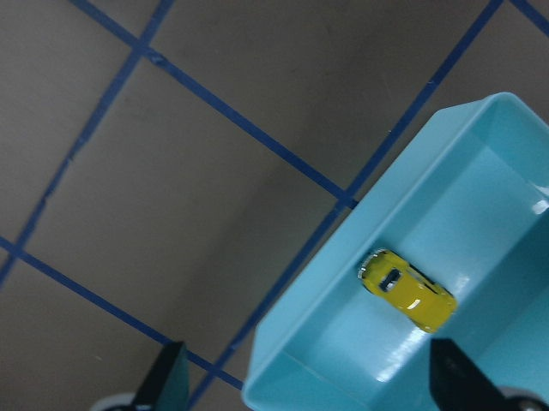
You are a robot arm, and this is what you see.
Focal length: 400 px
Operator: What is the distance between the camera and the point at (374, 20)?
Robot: Roughly 35.8 centimetres.
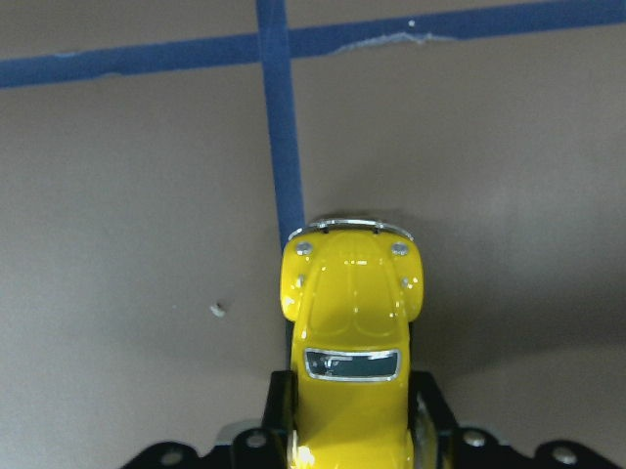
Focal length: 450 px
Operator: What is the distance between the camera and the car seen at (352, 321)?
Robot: Roughly 13.8 centimetres.
